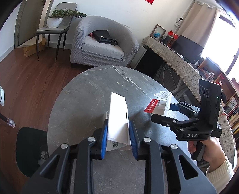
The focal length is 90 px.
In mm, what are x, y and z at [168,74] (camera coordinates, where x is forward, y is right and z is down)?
(1419, 887, -438)

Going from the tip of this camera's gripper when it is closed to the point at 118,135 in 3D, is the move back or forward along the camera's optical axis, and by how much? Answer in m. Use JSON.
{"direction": "back", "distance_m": 0.034}

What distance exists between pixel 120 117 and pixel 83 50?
91.4 centimetres

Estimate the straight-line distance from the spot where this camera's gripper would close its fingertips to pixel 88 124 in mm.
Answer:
54

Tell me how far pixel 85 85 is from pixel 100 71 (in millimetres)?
76

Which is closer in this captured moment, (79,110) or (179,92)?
(79,110)

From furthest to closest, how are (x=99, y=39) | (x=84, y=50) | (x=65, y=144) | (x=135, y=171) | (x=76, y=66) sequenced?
1. (x=76, y=66)
2. (x=99, y=39)
3. (x=84, y=50)
4. (x=135, y=171)
5. (x=65, y=144)

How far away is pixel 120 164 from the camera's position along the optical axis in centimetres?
12.0

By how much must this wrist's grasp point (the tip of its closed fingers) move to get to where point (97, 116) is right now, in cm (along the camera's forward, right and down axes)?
(3.1, -3.9, -0.3)

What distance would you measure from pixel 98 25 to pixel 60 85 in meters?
0.95

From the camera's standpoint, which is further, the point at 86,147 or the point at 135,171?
the point at 135,171

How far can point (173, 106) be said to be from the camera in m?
0.21

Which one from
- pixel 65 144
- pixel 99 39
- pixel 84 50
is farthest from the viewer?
pixel 99 39

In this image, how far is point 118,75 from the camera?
0.28 m

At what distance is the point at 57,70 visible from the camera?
0.85m

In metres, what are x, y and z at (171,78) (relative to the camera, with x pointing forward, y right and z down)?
(1.354, 0.909, -0.358)

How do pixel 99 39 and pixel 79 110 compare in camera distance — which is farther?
pixel 99 39

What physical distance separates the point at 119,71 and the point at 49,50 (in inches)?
58.65

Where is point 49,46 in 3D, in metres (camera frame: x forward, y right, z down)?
(1.037, -1.186, -0.892)

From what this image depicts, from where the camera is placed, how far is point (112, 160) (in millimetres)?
120

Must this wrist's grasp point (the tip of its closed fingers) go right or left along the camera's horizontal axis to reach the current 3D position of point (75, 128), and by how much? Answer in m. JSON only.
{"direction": "left", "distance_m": 0.069}

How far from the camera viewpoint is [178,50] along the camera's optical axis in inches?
46.59

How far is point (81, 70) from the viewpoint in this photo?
102.2 cm

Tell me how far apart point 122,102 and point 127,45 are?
102.8cm

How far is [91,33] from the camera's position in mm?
961

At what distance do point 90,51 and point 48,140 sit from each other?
0.92 m

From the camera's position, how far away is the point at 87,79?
0.21 meters
